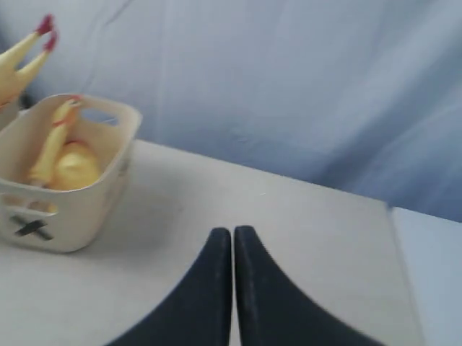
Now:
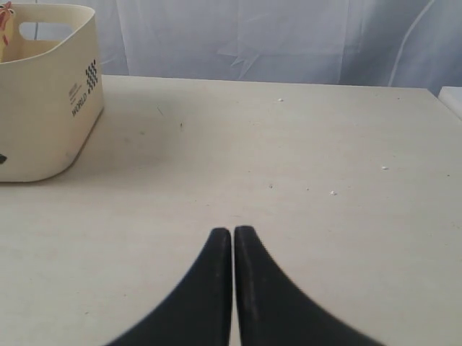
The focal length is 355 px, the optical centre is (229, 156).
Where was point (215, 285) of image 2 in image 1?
on the gripper
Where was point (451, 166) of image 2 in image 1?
[371, 290]
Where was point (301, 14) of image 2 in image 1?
[299, 120]
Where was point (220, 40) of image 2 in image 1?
[231, 123]
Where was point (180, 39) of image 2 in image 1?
[200, 115]
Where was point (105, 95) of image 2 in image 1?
[130, 164]
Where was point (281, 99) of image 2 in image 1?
[265, 194]
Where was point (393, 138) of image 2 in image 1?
[338, 253]
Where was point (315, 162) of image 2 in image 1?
hidden
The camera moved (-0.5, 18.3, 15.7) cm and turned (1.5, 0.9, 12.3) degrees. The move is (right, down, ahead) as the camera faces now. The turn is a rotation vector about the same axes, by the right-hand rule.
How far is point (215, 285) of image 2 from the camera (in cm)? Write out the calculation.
In image 1: it moves with the camera, so can't triangulate
Depth ≈ 8.1 cm
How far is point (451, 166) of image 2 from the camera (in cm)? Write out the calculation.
In image 1: (371, 290)
Lens distortion: small
With the camera's turn undone = (371, 290) rotated by (-1.5, -0.9, -12.3) degrees = (392, 267)
Parallax in y = 267 - 166 = 101 px
Pixels from centre = 267 - 156 = 111 px
Depth = (focal length * move down - pixels from centre * move ahead) / parallax = (355 * 18.3 - 111 * 15.7) / 101 = (6496.5 - 1742.7) / 101 = 4753.8 / 101 = 47.1 cm
